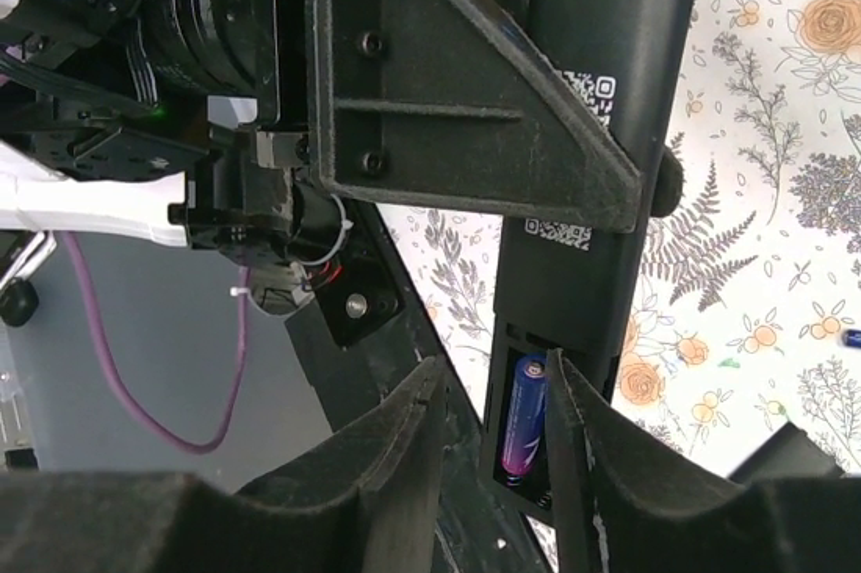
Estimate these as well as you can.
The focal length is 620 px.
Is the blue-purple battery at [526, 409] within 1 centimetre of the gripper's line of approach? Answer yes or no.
No

